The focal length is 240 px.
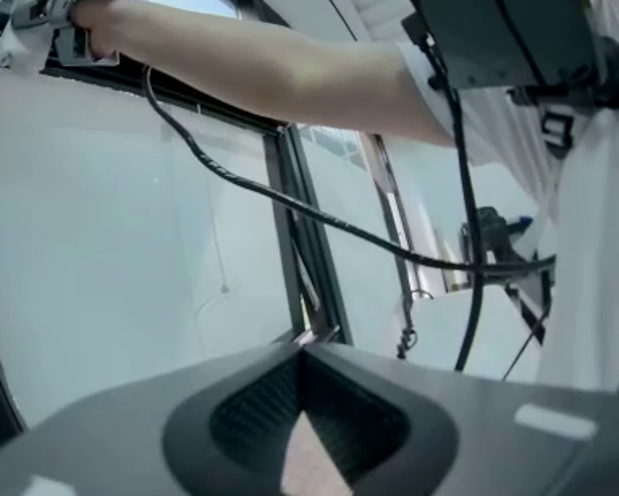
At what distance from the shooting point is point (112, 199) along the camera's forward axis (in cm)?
36.8

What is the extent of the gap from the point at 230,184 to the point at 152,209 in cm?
22.4

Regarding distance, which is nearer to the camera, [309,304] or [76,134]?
[76,134]

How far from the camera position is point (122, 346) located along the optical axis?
35.7 cm

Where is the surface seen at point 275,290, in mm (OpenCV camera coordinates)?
(-95, 121, 689)

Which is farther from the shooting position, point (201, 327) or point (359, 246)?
point (359, 246)

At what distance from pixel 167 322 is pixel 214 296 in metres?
0.122

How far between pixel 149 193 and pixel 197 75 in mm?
306

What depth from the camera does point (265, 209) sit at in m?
0.705

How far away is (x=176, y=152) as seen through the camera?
48.6 cm

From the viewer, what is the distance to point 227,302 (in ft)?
1.824

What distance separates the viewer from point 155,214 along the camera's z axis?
439mm

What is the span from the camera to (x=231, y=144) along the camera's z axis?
62.6 centimetres

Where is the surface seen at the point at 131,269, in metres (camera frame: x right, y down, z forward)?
(-0.331, 0.046, 0.391)

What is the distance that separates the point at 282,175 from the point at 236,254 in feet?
1.010

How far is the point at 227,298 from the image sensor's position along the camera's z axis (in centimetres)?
55.8

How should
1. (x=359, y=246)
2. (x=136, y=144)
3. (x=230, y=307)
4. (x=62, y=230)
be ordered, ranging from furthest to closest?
(x=359, y=246), (x=230, y=307), (x=136, y=144), (x=62, y=230)

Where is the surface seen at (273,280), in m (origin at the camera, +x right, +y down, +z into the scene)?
(-0.100, 0.093, 0.691)

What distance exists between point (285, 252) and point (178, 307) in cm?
35.5

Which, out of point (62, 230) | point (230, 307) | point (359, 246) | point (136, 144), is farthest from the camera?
point (359, 246)

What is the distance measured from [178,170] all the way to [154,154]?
66 millimetres

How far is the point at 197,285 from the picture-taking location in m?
0.502

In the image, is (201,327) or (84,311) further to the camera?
(201,327)
